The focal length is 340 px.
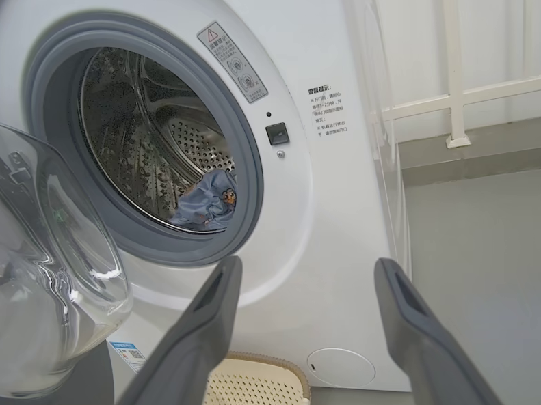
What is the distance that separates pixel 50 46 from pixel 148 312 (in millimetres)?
388

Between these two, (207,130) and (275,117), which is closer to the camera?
(275,117)

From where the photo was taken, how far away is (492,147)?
3.085ft

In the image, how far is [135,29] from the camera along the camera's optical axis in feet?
1.122

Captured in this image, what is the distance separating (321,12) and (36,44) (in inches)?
12.74

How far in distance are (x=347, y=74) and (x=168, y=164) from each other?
555mm

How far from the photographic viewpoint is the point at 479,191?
891 mm

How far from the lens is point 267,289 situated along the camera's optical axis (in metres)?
0.451

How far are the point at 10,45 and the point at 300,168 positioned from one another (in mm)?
360

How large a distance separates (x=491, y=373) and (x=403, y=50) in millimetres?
875

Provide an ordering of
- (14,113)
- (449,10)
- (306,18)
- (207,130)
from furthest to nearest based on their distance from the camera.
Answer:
(449,10)
(207,130)
(14,113)
(306,18)

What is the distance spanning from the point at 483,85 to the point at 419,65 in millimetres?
194

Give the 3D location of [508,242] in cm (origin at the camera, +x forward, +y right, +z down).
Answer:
(69.5, 53.0, 8.8)

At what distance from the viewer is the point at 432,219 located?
0.854 metres

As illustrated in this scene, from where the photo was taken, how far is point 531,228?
2.317 feet

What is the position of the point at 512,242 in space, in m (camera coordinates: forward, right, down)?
(0.687, 0.533, 0.089)

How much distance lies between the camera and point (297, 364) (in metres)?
0.500

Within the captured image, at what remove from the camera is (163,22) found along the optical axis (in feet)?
1.087

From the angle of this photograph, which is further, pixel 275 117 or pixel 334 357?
pixel 334 357

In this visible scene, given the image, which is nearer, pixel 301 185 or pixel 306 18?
pixel 306 18

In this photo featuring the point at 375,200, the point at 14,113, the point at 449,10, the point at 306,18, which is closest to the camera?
the point at 306,18

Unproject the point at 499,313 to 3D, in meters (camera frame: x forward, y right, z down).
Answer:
(0.546, 0.403, 0.195)

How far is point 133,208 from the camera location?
1.829ft
